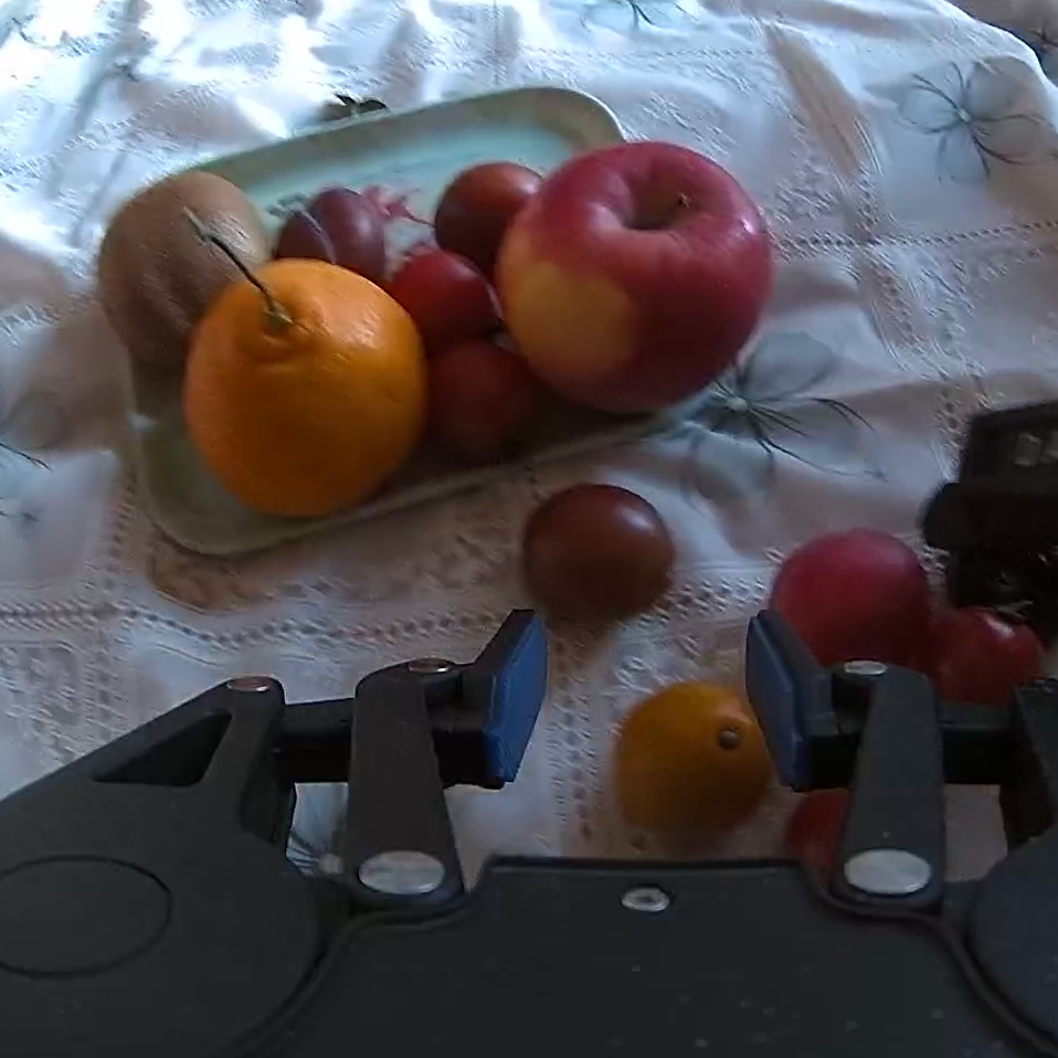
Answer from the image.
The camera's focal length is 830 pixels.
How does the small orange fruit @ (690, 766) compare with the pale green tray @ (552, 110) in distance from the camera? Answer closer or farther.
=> Closer
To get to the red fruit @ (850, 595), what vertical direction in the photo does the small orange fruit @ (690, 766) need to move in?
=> Up
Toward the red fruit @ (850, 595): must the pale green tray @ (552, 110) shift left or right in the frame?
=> Right
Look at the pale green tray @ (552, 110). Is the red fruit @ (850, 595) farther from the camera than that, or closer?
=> Closer
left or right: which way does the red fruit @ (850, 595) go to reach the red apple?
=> Left
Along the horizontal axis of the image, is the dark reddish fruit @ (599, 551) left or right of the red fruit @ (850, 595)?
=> Left
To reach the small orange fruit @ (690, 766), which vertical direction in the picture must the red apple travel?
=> Down
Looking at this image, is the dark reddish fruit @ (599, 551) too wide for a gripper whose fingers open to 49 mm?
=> No
